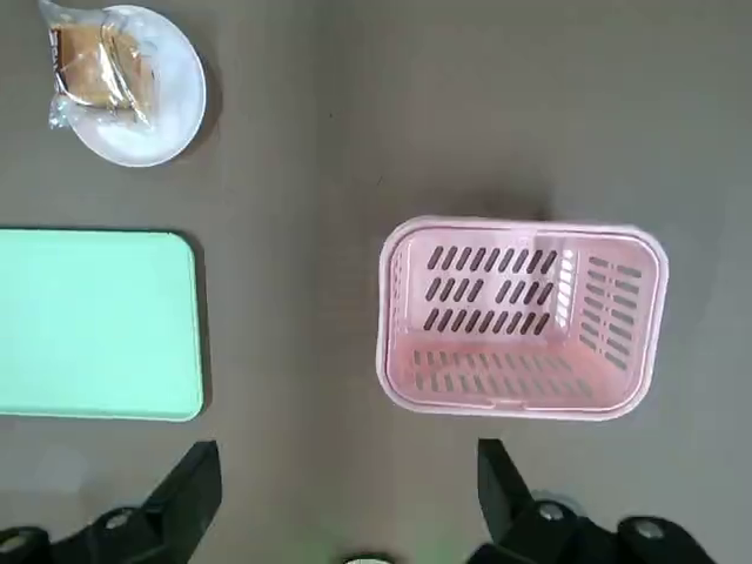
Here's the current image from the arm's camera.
Q1. Give your best guess for how wide the pink basket is. Give it in centimeters.
A1. 27.2 centimeters

Q2. Tell me how far into the scene the white plate sits, measured from the camera. Give it in centimeters.
A2. 57.8 centimeters

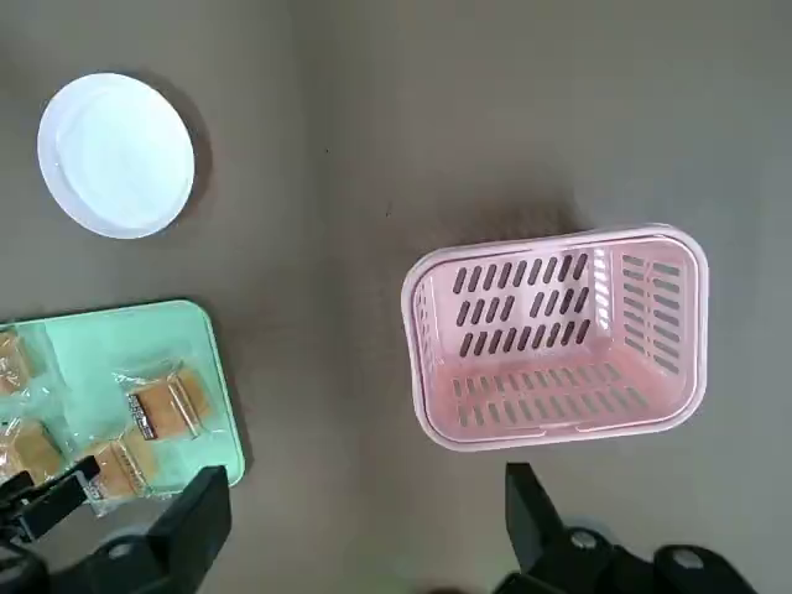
Q3. Tell me how far into the scene the white plate sits, measured from the camera. Give it in centimeters.
A3. 56.6 centimeters

